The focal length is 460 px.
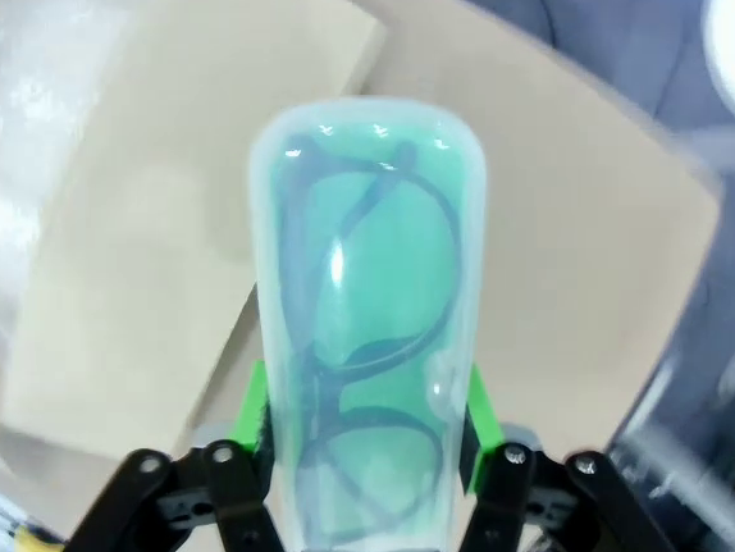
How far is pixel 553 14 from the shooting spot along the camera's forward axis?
1.14m

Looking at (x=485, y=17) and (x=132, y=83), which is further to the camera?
(x=485, y=17)

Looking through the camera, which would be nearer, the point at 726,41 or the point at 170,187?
the point at 170,187

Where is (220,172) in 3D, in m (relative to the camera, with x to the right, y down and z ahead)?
(-0.082, -0.058, 0.245)

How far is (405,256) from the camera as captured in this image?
0.11 metres

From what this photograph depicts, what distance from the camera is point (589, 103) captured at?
0.32 m

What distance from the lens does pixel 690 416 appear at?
1445mm

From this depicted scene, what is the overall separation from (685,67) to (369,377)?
1.69 metres

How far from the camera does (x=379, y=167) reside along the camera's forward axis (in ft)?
0.35

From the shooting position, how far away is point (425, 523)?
0.13 meters

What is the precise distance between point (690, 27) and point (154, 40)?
68.49 inches

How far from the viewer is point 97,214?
221 millimetres

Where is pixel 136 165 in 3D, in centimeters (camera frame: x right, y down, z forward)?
(-12.4, -5.9, 22.2)

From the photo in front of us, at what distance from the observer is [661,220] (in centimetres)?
34.3

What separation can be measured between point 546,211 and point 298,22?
0.728 ft

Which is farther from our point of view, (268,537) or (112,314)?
(112,314)

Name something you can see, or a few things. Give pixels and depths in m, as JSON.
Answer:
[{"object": "mint-green case", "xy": [366, 333], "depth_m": 0.114}]

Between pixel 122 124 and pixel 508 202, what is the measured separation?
0.26 meters
